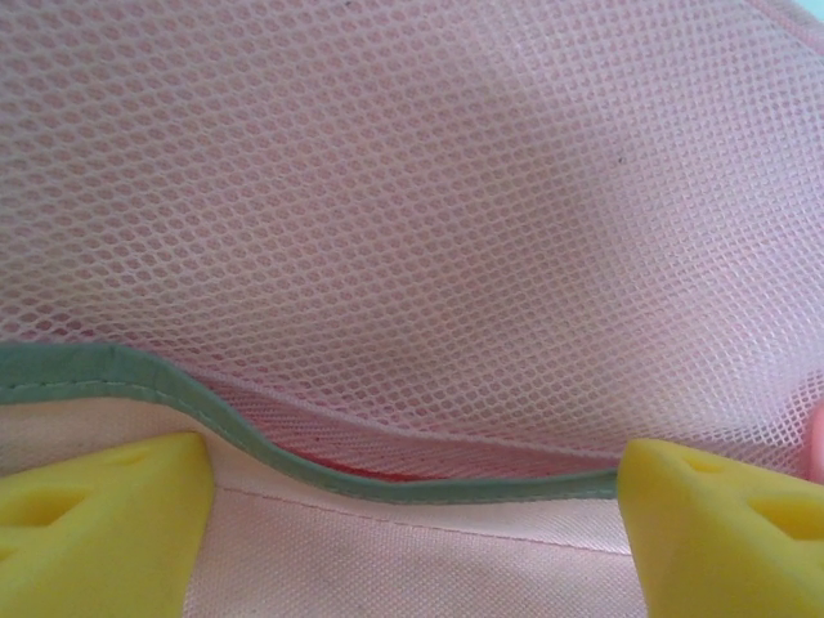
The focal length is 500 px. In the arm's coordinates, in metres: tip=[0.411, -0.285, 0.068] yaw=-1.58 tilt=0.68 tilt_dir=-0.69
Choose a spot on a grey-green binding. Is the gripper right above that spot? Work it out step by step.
Grey-green binding: pixel (258, 444)
Going straight down, the gripper lands at: (409, 461)
Gap right in the picture ≈ -0.028 m
Gap up in the picture ≈ 0.005 m
Picture right, in the arm's axes = (cos(yaw), sin(yaw)) = (cos(-1.58), sin(-1.58)) = (-0.009, -1.000)
Picture up, in the arm's axes = (-sin(yaw), cos(yaw)) = (1.000, -0.009)
Move = gap right · picture right + gap up · picture up = -0.028 · (-0.009, -1.000) + 0.005 · (1.000, -0.009) = (0.005, 0.028) m
Goal = tip + move = (0.411, -0.285) + (0.005, 0.028) = (0.416, -0.257) m
Length of the move = √(0.005² + 0.028²) = 0.028 m
Lined up (within 0.02 m)? 0.028 ≥ 0.02, so no
